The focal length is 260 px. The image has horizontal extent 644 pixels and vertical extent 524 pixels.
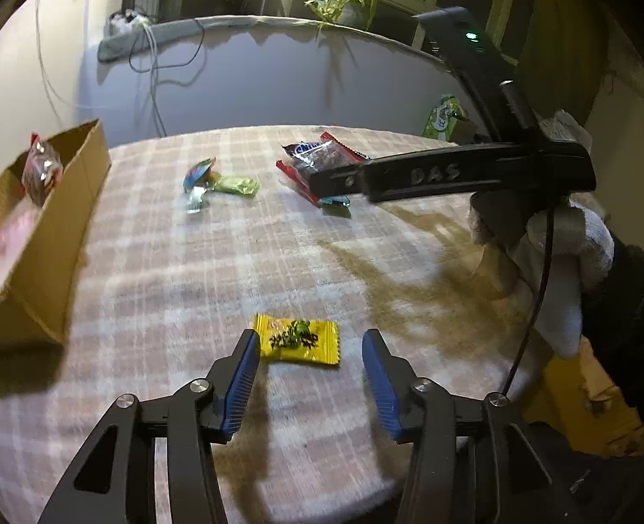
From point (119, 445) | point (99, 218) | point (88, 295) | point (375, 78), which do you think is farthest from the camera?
point (375, 78)

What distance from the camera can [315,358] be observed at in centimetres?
13.2

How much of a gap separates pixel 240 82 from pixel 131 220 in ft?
1.95

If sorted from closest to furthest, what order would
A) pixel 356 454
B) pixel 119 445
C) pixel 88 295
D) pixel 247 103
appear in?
pixel 119 445
pixel 356 454
pixel 88 295
pixel 247 103

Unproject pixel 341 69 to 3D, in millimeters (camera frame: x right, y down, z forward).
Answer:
(64, -574, 624)

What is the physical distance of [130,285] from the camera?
141 mm

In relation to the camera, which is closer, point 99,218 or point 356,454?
point 356,454

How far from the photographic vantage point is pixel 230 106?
1.990ft

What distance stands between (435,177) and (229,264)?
13.8 centimetres

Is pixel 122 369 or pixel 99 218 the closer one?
pixel 122 369

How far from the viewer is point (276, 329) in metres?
0.14

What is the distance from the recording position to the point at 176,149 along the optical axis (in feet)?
0.86

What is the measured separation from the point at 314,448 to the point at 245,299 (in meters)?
0.10

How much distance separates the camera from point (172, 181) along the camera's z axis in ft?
0.72

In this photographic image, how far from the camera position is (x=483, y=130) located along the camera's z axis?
944 millimetres

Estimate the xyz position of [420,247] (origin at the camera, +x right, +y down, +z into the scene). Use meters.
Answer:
(0.087, -0.013, 0.219)

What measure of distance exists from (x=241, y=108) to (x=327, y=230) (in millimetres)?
623

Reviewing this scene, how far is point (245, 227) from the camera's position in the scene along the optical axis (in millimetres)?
198

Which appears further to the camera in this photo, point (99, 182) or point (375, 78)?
point (375, 78)

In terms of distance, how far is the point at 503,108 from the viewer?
0.08 metres

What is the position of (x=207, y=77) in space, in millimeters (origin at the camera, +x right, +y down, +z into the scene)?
(-295, -490, 517)

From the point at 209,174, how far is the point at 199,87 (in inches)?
21.35

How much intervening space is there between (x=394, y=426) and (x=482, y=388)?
119 millimetres
